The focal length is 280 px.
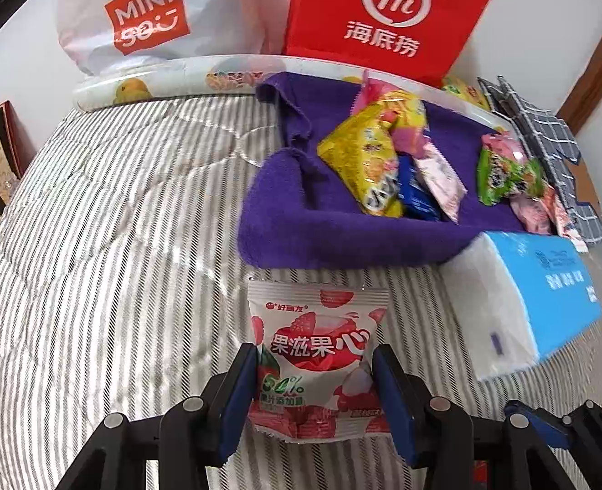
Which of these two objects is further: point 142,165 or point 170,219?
point 142,165

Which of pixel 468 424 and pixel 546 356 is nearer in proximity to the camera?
pixel 468 424

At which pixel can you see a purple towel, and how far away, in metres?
(302, 231), 0.151 metres

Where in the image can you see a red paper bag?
(389, 17)

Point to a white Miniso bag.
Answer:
(138, 17)

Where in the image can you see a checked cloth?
(544, 136)

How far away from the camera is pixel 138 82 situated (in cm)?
23.2

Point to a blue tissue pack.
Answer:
(530, 300)

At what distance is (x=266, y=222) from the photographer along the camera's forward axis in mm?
151

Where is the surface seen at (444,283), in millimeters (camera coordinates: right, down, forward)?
(104, 26, 183)

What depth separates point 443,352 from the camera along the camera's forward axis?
6.06 inches

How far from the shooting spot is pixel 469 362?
151 millimetres

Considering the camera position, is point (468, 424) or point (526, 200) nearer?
point (468, 424)

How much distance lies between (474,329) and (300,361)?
0.412 feet

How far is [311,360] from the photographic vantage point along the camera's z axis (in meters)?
0.101

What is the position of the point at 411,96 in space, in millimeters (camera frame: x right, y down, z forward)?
(99, -141, 220)

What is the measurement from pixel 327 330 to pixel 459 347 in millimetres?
112

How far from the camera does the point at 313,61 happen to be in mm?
263

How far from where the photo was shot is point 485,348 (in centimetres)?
14.1

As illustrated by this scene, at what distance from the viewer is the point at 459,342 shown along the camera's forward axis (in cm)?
16.0

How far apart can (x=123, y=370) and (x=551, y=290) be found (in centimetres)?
26.2
